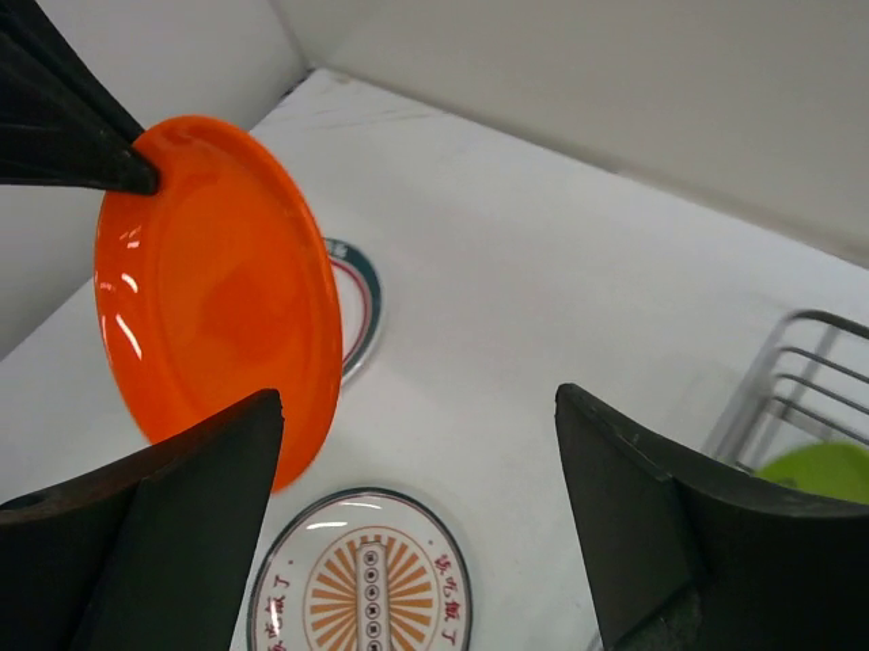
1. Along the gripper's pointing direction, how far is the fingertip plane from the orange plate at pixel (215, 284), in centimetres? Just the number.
8
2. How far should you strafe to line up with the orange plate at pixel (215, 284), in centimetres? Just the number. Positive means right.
-9
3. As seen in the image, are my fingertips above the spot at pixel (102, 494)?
yes
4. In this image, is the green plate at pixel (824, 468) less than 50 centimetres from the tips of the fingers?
yes
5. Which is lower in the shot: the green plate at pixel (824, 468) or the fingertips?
the green plate at pixel (824, 468)
